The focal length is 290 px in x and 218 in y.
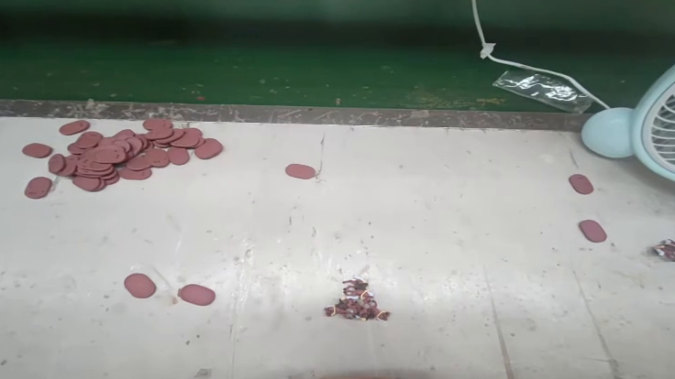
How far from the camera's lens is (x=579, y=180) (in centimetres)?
37.0

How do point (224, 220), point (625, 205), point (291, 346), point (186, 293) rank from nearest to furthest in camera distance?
point (291, 346) → point (186, 293) → point (224, 220) → point (625, 205)

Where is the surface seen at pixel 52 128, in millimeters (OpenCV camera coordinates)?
(-351, -97, 371)

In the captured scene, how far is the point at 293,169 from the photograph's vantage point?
351 mm

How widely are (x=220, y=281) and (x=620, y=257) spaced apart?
43.2 centimetres

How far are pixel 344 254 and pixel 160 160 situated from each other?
0.854ft

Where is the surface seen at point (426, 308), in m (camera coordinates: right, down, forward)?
(0.088, 0.155, 0.260)

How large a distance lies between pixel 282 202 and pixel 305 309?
0.155 m

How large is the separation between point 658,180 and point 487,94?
25.7 centimetres

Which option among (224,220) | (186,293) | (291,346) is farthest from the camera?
(224,220)

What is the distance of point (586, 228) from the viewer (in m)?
0.329

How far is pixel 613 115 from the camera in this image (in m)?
0.367

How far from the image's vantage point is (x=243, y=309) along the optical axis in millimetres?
251

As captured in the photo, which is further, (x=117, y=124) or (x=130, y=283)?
(x=117, y=124)

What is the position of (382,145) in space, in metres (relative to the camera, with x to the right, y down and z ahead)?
(0.054, -0.068, 0.382)

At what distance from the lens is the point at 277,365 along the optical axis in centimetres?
22.0

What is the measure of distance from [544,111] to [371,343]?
0.454 metres

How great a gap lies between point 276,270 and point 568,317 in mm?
303

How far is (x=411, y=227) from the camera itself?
31.6cm

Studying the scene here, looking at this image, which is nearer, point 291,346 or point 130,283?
point 291,346

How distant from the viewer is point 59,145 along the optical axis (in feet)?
1.158

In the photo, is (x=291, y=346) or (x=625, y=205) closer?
(x=291, y=346)

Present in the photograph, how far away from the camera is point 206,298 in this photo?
253 millimetres
